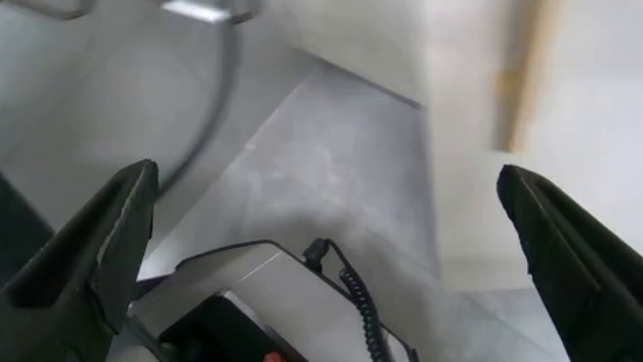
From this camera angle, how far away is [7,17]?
1.766ft

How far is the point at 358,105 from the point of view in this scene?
3.163 feet

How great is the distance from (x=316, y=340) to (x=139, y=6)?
0.551 metres

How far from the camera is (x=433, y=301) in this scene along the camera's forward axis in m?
0.765

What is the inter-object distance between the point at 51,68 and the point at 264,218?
47.1 centimetres

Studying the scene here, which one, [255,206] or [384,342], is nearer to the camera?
[384,342]

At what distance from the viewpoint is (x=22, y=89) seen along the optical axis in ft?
1.957

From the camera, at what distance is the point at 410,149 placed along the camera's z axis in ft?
2.930

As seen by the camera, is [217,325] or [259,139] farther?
[259,139]

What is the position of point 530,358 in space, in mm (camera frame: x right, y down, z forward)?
(317, 271, 693)

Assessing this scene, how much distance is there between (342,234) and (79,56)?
0.534 metres

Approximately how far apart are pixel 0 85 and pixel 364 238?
62.2cm

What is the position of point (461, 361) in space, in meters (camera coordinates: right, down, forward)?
(0.220, 0.287, 0.717)

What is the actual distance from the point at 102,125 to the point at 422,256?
1.934ft

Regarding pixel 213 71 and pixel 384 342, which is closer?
pixel 384 342

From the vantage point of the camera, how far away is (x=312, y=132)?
971 millimetres

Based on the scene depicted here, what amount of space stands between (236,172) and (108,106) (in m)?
0.333

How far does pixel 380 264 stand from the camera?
815mm

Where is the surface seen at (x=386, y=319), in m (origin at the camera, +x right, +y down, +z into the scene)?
(0.109, 0.237, 0.770)

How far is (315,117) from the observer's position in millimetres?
984

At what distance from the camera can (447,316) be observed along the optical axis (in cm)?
74.9
